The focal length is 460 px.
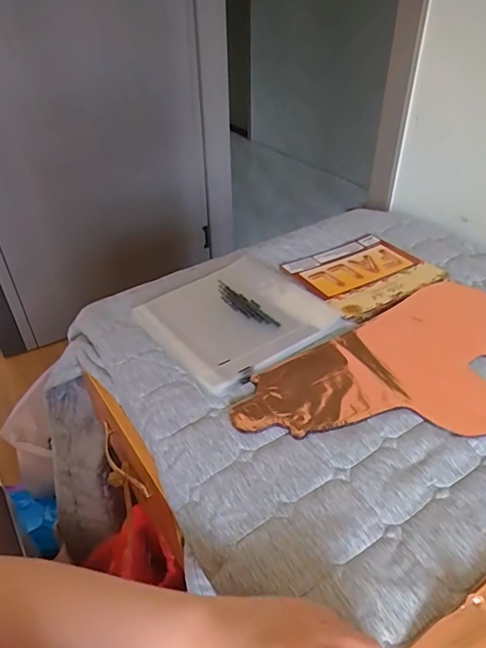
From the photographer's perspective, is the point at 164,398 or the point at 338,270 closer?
the point at 164,398

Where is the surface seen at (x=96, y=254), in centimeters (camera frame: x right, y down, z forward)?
(-48.6, -23.1, 153.1)

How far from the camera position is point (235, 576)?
0.388 metres

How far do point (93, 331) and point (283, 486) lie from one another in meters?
0.328

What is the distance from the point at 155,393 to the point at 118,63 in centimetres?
54.0

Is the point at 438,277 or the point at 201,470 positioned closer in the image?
the point at 201,470

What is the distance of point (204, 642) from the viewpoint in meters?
0.318

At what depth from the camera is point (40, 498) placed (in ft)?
3.783

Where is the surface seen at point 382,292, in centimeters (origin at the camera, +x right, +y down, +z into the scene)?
(20.0, -4.5, 66.2)

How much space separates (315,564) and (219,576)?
0.090 meters

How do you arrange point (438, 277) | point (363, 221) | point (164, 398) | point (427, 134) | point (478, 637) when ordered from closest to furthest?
1. point (478, 637)
2. point (164, 398)
3. point (438, 277)
4. point (363, 221)
5. point (427, 134)

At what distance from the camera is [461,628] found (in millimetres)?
327

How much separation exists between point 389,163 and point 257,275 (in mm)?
515

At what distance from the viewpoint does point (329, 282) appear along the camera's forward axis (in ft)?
2.245

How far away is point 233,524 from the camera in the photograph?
1.325 feet

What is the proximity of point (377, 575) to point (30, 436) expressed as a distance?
0.932m

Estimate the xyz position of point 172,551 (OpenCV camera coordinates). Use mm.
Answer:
(-92, 298, 607)

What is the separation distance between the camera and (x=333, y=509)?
16.09 inches

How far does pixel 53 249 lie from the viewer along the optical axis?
145.7 centimetres

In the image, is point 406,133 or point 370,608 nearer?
point 370,608

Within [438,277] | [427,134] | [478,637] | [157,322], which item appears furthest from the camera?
[427,134]

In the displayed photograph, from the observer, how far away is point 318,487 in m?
0.428

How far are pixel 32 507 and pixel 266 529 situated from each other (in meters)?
0.943
